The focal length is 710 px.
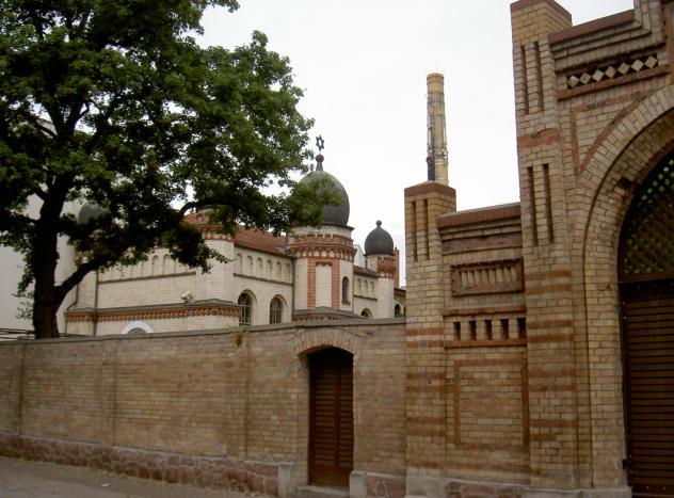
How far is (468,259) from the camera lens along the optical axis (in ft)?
32.1

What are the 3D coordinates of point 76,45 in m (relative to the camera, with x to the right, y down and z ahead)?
(-5.51, -4.30, 15.02)

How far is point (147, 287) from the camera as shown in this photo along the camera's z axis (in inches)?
1268

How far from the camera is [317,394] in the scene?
38.4ft

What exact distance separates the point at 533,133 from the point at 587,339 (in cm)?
270

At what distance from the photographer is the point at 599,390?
845 centimetres

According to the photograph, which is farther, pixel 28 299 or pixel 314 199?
pixel 28 299

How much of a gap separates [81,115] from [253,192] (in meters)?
4.47

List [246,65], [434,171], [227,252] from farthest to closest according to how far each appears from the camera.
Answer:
[434,171], [227,252], [246,65]

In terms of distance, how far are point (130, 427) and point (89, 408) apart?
4.75ft

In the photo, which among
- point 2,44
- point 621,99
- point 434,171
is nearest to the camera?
point 621,99

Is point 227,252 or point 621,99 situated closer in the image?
point 621,99

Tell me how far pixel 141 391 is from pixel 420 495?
657 centimetres

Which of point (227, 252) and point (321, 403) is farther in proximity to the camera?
point (227, 252)

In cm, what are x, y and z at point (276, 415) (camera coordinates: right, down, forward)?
(-99, 273, 1166)

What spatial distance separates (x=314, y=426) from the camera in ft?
38.1

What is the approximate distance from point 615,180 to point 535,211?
1.02 m

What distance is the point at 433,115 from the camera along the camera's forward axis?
234 feet

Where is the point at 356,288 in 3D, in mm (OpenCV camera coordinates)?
(1155, 2310, 41625)

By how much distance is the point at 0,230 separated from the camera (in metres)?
17.5

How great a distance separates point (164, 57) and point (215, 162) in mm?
2657

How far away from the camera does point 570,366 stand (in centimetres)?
855

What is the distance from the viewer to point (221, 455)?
40.1 ft
